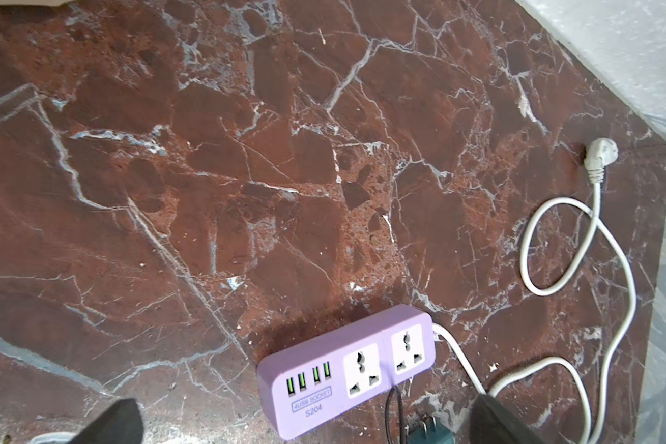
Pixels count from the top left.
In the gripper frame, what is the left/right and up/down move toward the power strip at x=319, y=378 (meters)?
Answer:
The sideways and vertical offset from the gripper's axis to the power strip at x=319, y=378 is 0.013 metres to the right and 0.131 metres down.
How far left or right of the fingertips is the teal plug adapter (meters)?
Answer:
For the teal plug adapter: 0.126 metres to the right.
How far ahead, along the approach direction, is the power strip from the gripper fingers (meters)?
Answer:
Still 0.120 metres.
